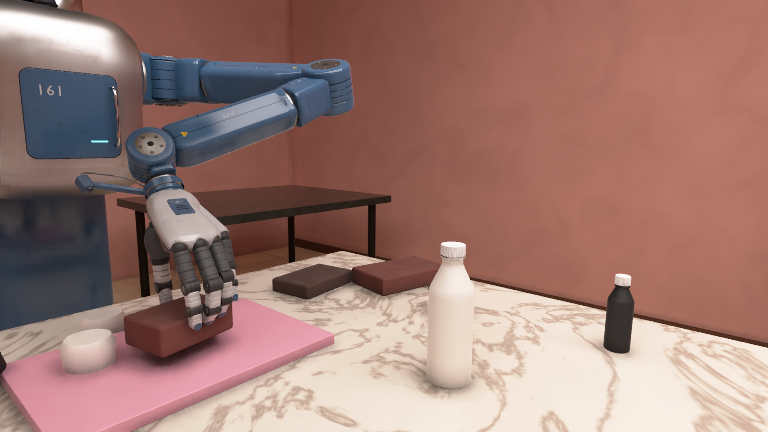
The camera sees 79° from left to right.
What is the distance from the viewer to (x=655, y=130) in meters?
2.778

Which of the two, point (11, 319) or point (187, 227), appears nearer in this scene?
point (187, 227)

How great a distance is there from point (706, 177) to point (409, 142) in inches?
83.87

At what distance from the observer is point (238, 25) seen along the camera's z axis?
438.1 cm

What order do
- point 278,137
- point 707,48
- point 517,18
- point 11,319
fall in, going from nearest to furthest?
point 11,319
point 707,48
point 517,18
point 278,137

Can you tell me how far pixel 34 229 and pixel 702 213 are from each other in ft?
10.139

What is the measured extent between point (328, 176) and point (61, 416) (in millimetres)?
4141

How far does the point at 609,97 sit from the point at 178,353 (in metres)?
2.935

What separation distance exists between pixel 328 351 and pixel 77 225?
2.788 feet

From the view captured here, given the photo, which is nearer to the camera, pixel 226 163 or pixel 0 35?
pixel 0 35

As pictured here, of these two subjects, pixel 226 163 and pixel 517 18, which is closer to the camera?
pixel 517 18

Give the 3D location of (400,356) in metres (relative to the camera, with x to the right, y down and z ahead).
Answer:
(0.029, 0.247, 0.819)

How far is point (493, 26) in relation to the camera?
3.367m

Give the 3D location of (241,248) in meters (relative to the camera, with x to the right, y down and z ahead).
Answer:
(-1.428, 0.326, 4.676)

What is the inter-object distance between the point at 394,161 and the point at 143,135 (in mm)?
3353

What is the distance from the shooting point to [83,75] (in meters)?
1.005

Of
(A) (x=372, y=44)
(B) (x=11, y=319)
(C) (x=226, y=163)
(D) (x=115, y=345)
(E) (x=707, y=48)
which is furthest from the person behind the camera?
(C) (x=226, y=163)

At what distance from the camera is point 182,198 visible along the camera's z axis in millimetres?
797

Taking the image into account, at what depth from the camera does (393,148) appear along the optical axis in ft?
13.444

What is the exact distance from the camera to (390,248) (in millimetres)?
4252

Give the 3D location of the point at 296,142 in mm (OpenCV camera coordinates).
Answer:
(-928, -780, 4949)

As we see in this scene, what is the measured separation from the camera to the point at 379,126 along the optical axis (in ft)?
13.694

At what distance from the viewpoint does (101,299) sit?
131.1 centimetres
